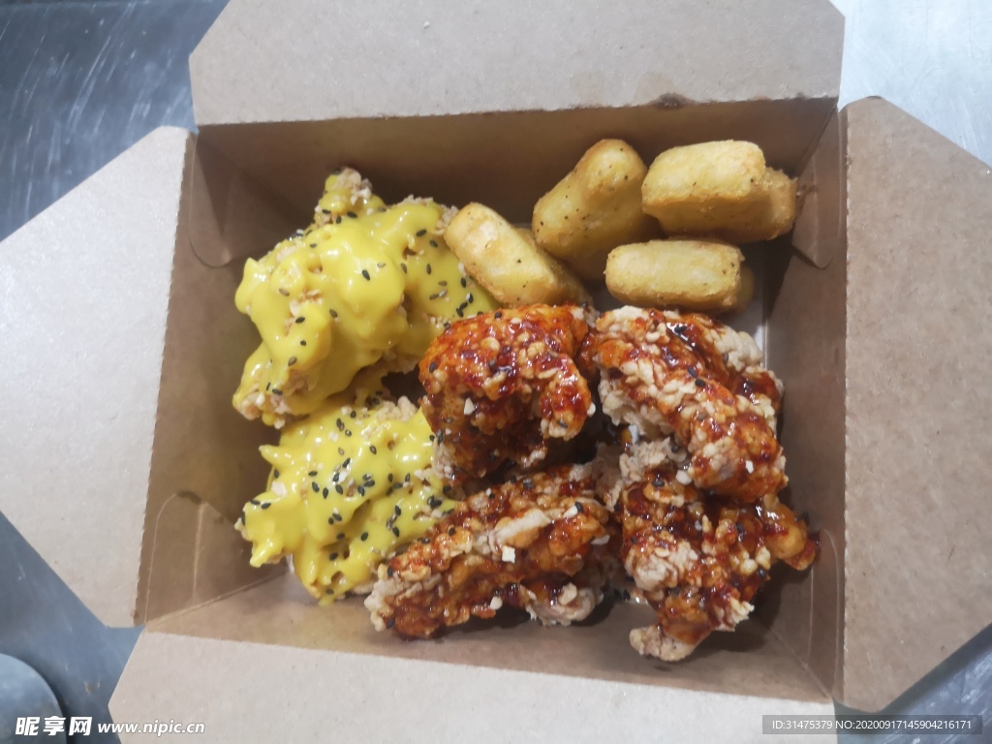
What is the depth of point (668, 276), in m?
0.217
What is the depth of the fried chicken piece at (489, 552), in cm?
21.3
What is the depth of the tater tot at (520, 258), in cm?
23.5
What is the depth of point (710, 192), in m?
0.201
